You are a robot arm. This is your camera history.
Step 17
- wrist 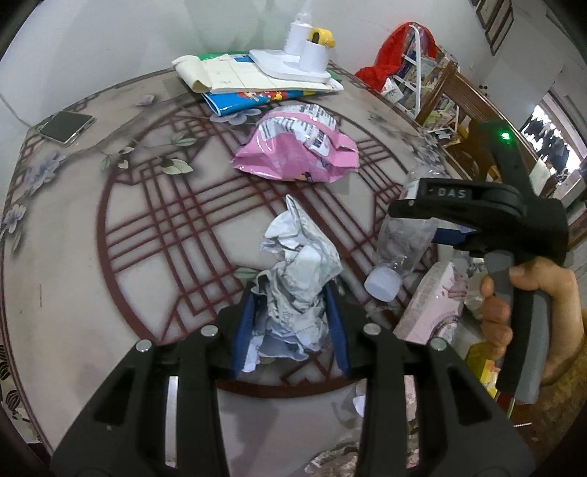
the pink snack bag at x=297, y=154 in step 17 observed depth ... 21.1 centimeters.
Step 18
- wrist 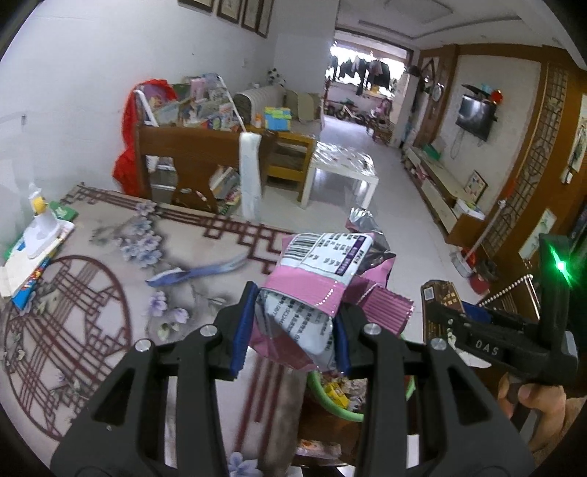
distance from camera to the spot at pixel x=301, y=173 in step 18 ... 189.3 centimeters.
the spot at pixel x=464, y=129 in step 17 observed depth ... 122.1 centimeters.
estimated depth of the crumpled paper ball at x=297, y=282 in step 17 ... 10.1 centimeters.
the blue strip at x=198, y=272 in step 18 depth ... 40.6 centimeters.
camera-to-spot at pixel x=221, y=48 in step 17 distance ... 41.8 centimeters.
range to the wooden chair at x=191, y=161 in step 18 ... 52.5 centimeters.
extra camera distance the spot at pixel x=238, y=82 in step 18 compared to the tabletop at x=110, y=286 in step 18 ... 155.4 centimeters.
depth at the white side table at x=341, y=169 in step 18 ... 165.9 centimeters.
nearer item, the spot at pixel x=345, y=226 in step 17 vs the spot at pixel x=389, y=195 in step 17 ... The spot at pixel x=345, y=226 in step 17.
